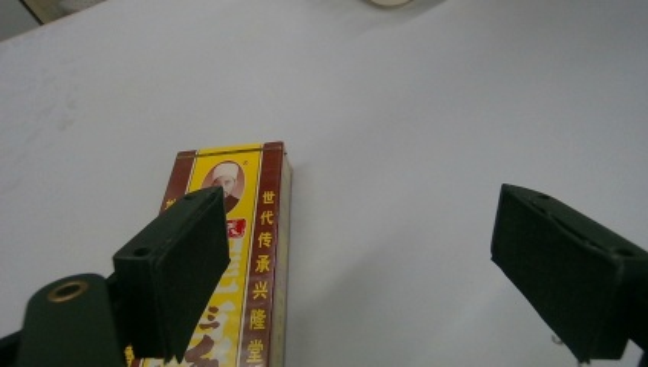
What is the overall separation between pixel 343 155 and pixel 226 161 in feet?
0.215

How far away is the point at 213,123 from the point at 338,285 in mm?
139

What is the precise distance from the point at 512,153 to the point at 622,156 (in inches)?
2.09

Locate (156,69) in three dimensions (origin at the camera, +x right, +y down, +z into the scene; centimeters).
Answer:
(-13.5, -9.2, 26.8)

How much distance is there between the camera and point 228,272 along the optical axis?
0.134 meters

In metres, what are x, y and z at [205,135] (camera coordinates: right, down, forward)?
(-0.077, -0.031, 0.216)

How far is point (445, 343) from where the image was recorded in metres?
0.131

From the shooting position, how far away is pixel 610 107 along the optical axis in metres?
0.191

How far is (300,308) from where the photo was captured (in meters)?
0.146

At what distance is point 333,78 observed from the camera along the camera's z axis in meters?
0.235

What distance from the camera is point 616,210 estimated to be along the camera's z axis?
0.154 meters

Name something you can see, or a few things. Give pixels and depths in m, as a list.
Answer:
- box [245,253]: 0.139 m

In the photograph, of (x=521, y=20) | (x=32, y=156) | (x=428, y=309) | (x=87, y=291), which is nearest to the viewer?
(x=87, y=291)

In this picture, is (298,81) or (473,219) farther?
(298,81)

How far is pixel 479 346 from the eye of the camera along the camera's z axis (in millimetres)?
129

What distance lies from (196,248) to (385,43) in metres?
0.226

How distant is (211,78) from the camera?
25.2 cm

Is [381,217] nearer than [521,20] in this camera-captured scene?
Yes
